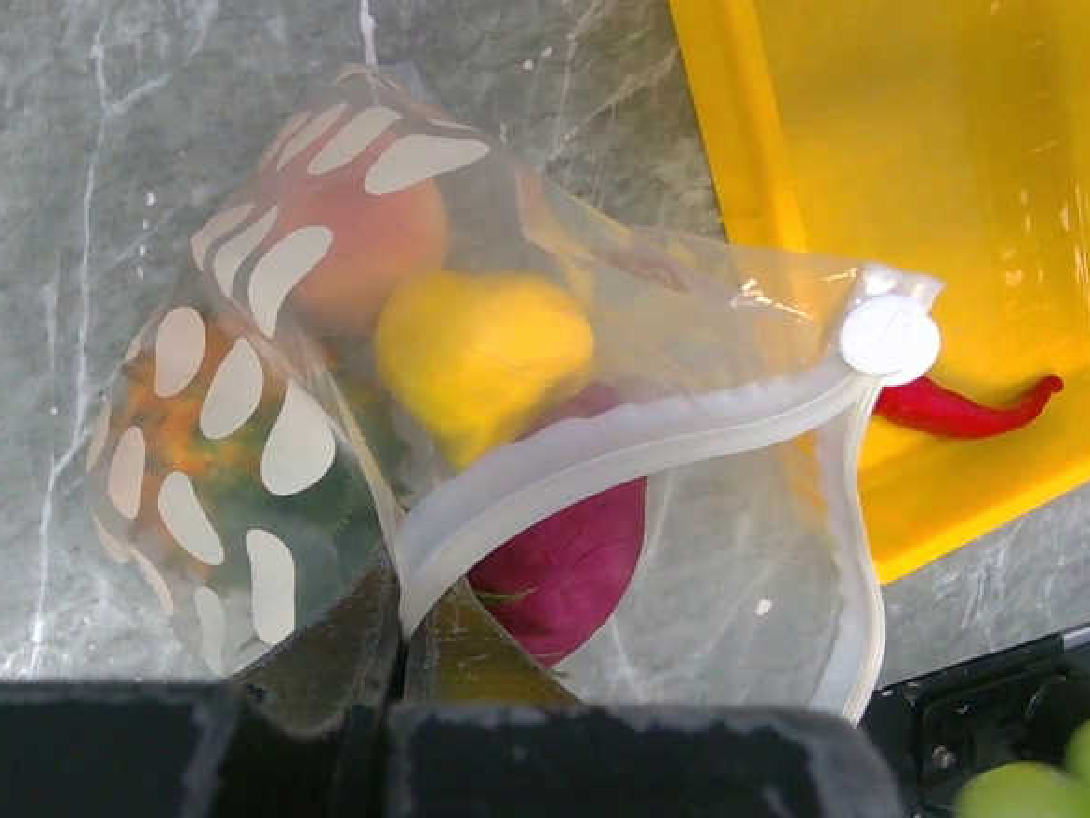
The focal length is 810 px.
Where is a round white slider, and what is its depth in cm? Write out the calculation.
Position in the image: (890, 339)
Endpoints: (873, 374), (909, 297)
Apparent span = sqrt((909 - 873)^2 + (374 - 297)^2) = 85 px
Actual span: about 1.4 cm
Distance from the camera = focal length * actual span / apparent span = 810 * 1.4 / 85 = 13.3 cm
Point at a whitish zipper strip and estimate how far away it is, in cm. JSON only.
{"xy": [599, 465], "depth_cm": 11.7}
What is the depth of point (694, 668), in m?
0.438
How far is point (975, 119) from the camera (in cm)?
42.1
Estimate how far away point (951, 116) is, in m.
0.417
